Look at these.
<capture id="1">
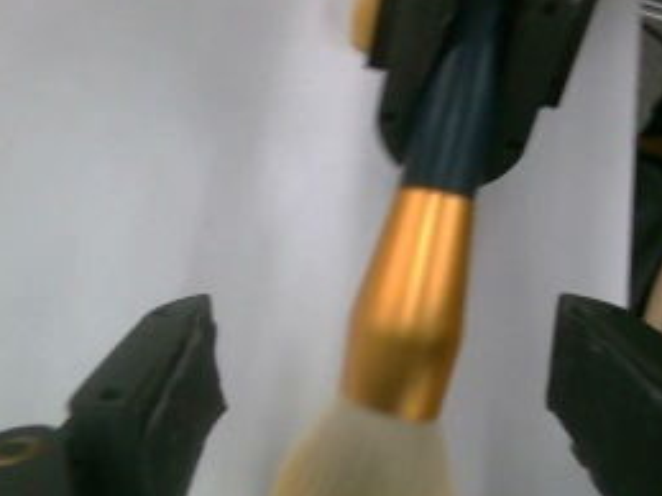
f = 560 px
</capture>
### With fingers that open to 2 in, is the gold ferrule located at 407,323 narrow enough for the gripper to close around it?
yep

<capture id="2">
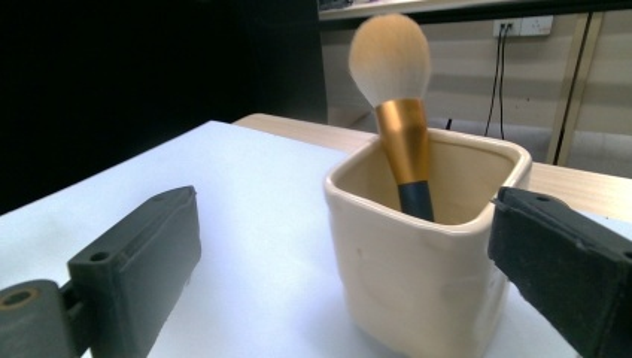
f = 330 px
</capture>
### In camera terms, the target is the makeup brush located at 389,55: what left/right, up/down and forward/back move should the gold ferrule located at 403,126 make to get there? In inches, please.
left by 0.3 in, up by 1.4 in, back by 0.3 in

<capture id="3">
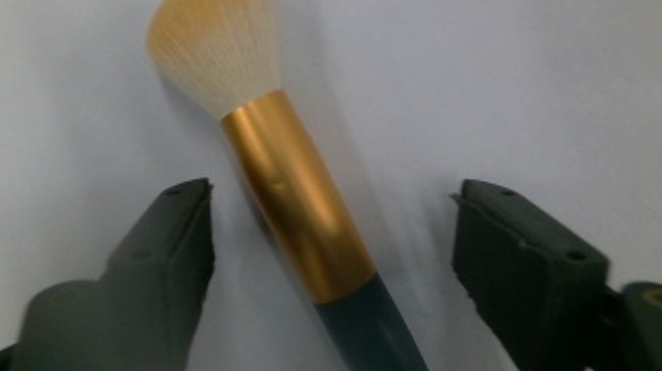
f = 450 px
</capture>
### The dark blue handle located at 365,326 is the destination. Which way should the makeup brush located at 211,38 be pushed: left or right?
right

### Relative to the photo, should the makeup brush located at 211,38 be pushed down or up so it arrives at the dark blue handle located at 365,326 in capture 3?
down

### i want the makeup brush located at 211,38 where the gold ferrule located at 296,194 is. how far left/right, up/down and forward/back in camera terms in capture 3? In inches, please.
right by 0.7 in, down by 1.2 in, forward by 0.4 in

